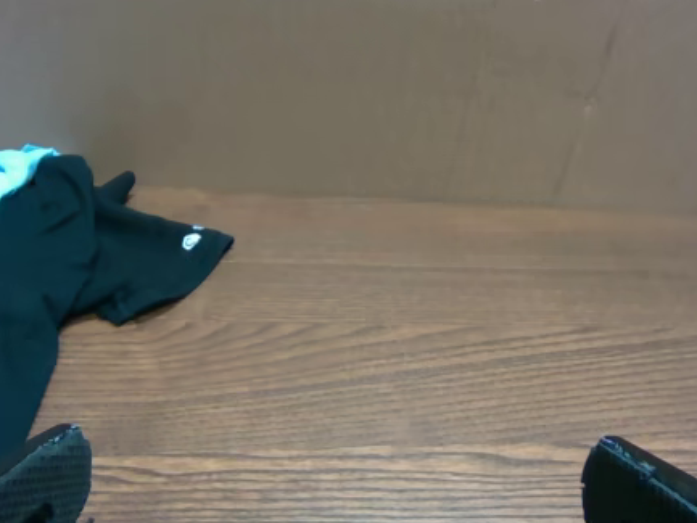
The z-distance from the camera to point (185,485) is 10.6 inches.
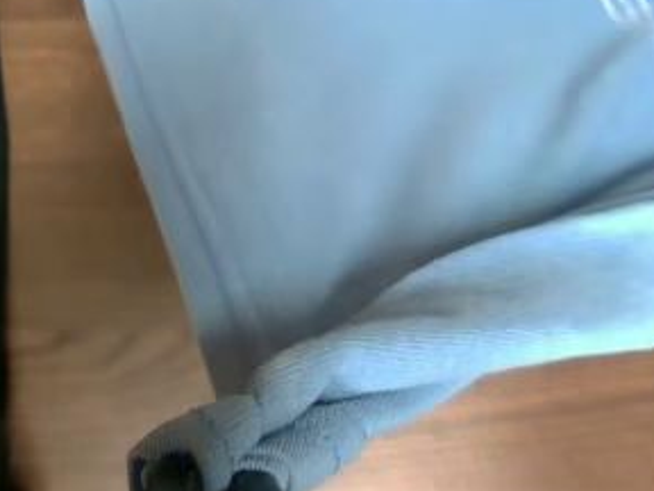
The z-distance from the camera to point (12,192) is 14.5 inches.
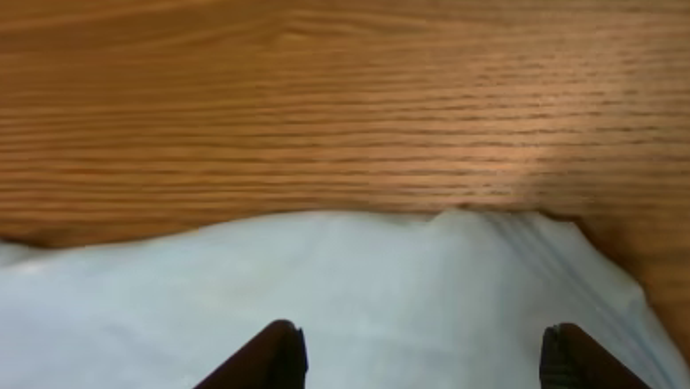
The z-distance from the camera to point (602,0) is 7.5 inches.
